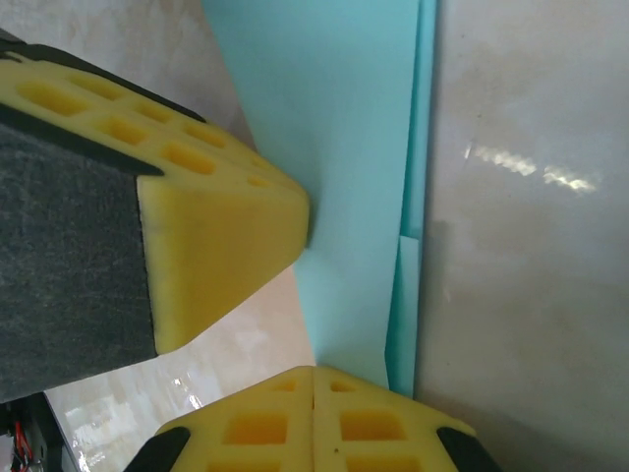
Q: in the gripper's frame, how should the end effector translate to align with the paper near (335, 147)? Use meters. Use signs: + is right and up. -> (0.004, 0.055)
Along the gripper's forward direction, how far do the fingertips have left to the paper near (335, 147)? Use meters. -> 0.012
